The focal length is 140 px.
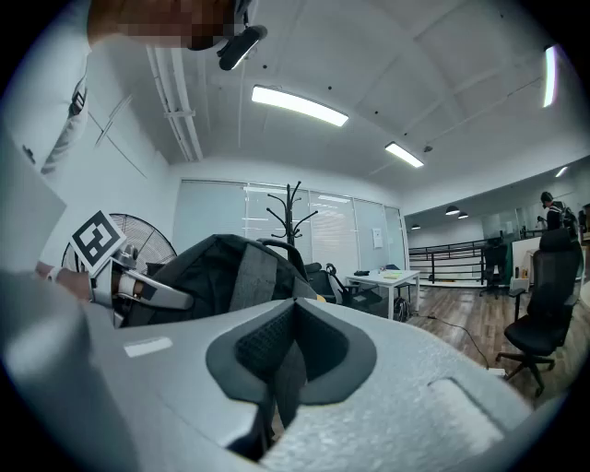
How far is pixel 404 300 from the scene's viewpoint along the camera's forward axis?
5.575ft

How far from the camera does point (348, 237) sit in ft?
8.46

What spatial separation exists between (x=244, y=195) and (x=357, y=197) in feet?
7.43

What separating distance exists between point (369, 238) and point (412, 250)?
7.304 ft

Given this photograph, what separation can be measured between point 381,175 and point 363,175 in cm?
66.9

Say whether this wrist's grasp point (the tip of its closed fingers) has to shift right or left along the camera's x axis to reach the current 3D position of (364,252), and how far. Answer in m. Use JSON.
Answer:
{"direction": "right", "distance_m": 1.429}

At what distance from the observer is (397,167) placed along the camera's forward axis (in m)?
2.83

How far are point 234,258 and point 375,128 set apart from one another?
315.8cm

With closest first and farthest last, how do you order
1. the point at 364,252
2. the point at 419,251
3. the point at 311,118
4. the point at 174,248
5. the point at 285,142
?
1. the point at 174,248
2. the point at 311,118
3. the point at 285,142
4. the point at 364,252
5. the point at 419,251

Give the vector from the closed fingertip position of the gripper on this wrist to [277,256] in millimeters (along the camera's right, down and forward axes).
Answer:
(-28, -6, 152)

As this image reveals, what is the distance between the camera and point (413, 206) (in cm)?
314.2

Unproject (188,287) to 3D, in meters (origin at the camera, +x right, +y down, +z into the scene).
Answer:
(-0.155, 0.080, 0.166)

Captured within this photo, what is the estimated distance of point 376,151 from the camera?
263.9 cm

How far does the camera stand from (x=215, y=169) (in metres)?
1.89

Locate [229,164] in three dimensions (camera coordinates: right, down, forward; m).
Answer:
(-1.057, -1.078, 1.978)

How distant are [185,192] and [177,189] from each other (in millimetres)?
143

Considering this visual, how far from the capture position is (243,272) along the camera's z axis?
199 millimetres

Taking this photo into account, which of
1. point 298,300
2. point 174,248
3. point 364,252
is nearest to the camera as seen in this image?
point 298,300

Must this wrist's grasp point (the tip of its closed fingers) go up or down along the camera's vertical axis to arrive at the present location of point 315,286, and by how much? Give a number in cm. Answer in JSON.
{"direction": "down", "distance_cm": 71.0}

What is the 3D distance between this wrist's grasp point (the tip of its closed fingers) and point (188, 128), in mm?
2087

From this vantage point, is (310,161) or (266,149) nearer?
(266,149)

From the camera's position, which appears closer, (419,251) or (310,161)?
(310,161)

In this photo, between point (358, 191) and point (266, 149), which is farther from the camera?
point (358, 191)

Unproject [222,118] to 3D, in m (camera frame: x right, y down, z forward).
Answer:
(-1.205, -1.885, 1.775)

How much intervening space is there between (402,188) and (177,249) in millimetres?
5263

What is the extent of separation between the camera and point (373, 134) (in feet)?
7.20

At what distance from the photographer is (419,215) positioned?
333.8 centimetres
